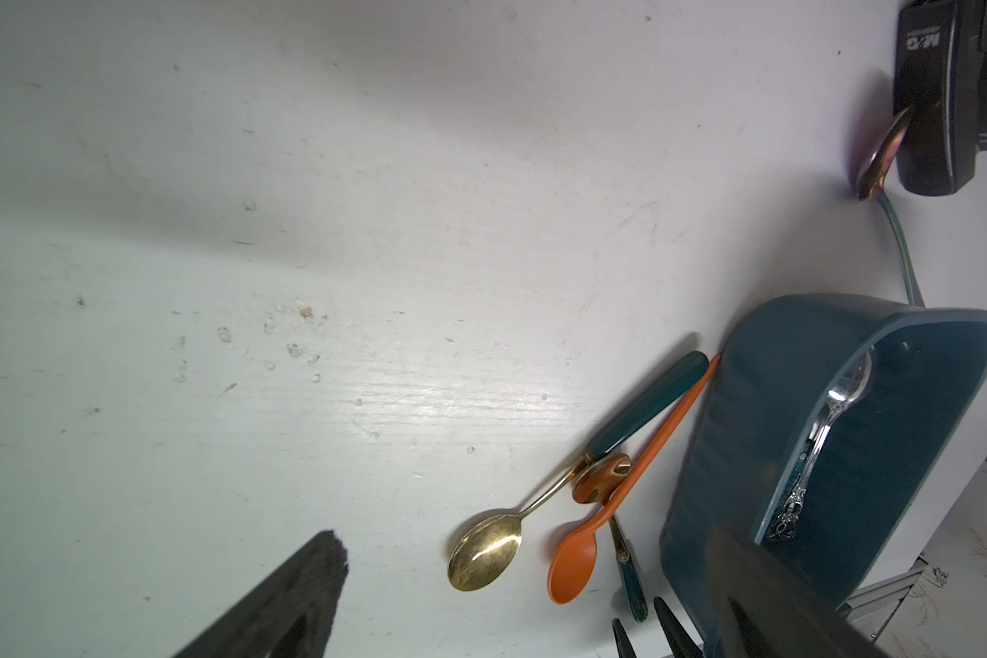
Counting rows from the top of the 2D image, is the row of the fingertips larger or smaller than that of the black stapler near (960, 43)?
Larger
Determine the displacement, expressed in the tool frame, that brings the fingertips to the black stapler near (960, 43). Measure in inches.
Right: 7.9 inches; up: 4.8 inches; forward: 6.0 inches
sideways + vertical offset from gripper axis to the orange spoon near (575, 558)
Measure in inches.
Right: 1.1 inches; down: 5.9 inches
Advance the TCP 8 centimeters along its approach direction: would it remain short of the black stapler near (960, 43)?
Yes
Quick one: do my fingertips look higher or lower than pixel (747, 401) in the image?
Lower
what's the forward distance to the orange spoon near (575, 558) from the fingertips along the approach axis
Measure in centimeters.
9.8 centimeters
